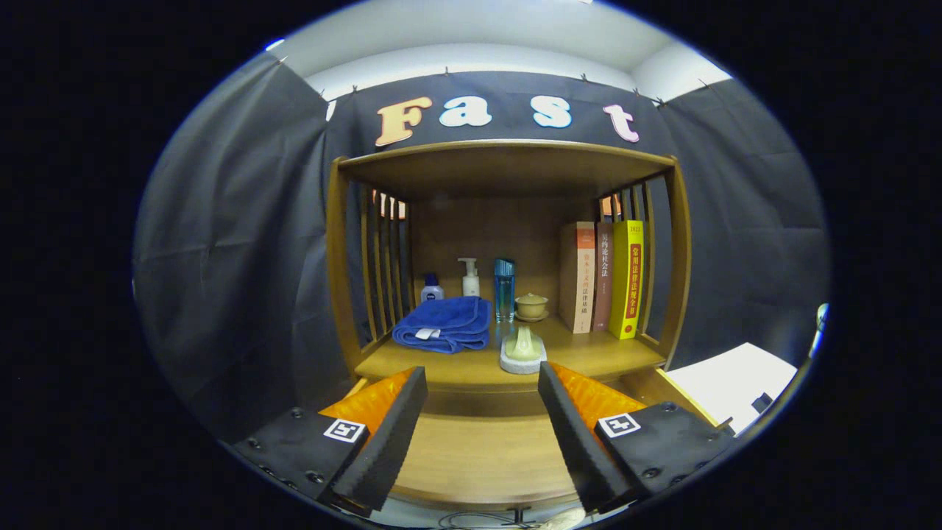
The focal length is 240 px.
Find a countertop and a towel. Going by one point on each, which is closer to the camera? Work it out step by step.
Countertop: pixel (589, 352), depth: about 39.3 cm
Towel: pixel (444, 324), depth: about 45.7 cm
Comparison: 39.3 < 45.7
Closer to the camera: countertop
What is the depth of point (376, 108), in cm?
84.8
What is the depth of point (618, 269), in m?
0.447
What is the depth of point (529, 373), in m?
0.341
